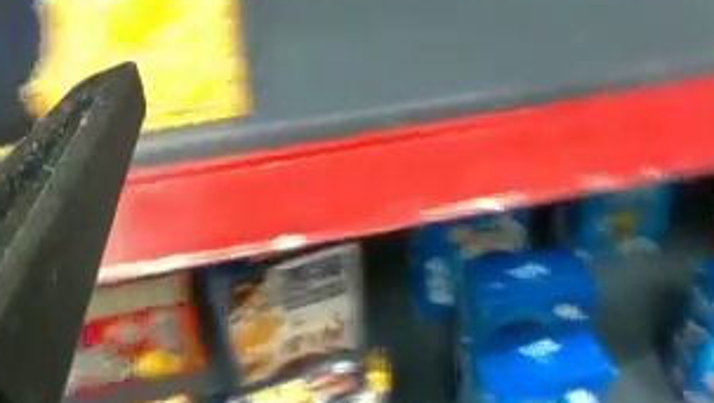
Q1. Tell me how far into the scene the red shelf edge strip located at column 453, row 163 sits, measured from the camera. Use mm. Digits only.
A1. 323

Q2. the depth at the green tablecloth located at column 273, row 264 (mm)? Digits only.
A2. Not in this picture.

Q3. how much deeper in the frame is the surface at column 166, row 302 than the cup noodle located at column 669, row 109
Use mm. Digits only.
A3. Not in this picture.

